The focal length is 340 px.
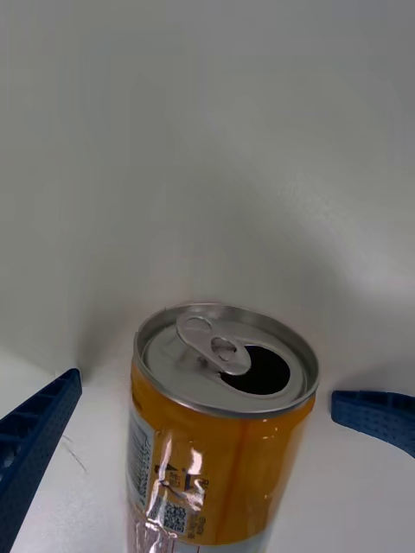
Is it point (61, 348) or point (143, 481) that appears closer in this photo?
point (143, 481)

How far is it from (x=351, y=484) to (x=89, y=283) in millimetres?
137

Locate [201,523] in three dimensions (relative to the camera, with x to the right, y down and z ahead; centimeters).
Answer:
(-0.1, 6.3, 8.7)

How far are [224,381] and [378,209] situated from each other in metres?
0.07

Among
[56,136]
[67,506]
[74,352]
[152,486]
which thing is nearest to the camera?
[152,486]

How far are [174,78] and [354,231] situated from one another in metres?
0.07

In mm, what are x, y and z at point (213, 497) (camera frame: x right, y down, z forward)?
(2, 54, 83)

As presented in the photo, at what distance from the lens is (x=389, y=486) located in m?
0.14

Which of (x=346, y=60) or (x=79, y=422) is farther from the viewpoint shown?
(x=79, y=422)

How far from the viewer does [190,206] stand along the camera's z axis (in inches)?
4.39

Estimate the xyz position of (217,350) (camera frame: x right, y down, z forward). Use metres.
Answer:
(0.004, 0.021, 0.102)

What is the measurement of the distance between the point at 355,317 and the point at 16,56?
137mm

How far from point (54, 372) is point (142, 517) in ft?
0.24

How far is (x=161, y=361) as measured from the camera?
0.305 ft

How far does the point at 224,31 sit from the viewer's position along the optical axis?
9.3 cm

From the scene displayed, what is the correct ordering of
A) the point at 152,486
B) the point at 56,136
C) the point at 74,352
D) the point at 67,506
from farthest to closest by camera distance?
the point at 67,506, the point at 74,352, the point at 56,136, the point at 152,486

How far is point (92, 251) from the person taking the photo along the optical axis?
0.12m

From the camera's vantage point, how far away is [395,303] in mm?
113

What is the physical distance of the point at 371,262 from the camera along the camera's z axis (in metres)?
0.11

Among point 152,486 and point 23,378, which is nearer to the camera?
point 152,486

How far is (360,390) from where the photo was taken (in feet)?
0.41

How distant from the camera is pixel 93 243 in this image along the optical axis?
0.397 ft

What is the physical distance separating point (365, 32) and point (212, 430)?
0.354 ft
